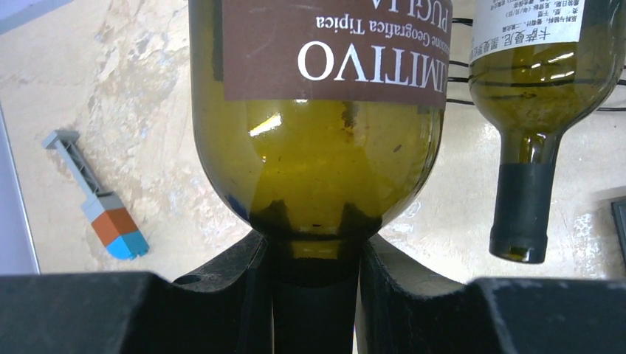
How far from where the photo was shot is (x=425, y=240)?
0.348m

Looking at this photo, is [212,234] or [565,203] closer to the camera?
[565,203]

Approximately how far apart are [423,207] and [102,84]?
0.457 metres

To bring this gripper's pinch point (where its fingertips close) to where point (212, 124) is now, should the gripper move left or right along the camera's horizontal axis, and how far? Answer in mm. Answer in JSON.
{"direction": "left", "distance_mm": 25}

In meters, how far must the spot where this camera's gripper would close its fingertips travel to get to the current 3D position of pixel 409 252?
0.235

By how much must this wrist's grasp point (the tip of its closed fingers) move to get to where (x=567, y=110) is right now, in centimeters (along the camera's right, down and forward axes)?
(13.3, -6.4, 1.9)

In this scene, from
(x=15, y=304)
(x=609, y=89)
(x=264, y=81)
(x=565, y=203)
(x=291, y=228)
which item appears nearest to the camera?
(x=15, y=304)

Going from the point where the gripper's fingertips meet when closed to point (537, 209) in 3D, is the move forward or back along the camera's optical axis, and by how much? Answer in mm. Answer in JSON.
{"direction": "forward", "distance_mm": 33}

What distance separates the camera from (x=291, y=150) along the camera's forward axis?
79mm

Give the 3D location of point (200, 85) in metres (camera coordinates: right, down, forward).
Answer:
(-0.031, -0.025, 0.083)

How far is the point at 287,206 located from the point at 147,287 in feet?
0.182

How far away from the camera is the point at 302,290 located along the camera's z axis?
0.101 meters

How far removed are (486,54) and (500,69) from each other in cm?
1.2

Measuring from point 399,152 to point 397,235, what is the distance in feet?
0.938

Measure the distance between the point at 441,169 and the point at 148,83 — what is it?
384mm

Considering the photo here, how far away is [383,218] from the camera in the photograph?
9.7 cm

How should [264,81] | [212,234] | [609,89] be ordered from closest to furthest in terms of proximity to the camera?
[264,81] < [609,89] < [212,234]

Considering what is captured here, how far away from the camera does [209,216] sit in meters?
0.413

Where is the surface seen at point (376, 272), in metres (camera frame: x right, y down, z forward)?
(0.016, 0.025, 0.088)

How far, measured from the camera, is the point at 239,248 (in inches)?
3.92

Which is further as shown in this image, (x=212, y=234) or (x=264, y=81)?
(x=212, y=234)

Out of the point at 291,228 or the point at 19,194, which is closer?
the point at 291,228

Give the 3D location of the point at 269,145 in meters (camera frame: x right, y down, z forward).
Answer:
(-0.012, -0.009, 0.079)

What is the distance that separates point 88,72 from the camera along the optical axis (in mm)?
447

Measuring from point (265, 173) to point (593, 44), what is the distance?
0.177 metres

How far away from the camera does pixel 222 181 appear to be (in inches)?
3.56

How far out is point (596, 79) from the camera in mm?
161
